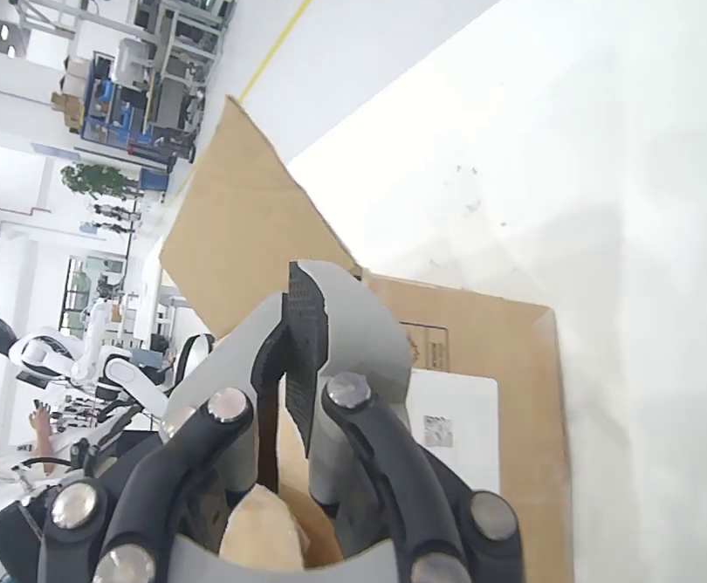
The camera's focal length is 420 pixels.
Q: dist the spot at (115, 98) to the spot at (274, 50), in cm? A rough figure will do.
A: I'd say 410 cm.
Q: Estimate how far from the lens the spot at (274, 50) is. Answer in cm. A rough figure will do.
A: Roughly 296 cm from the viewpoint.
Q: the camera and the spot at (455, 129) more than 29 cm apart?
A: yes
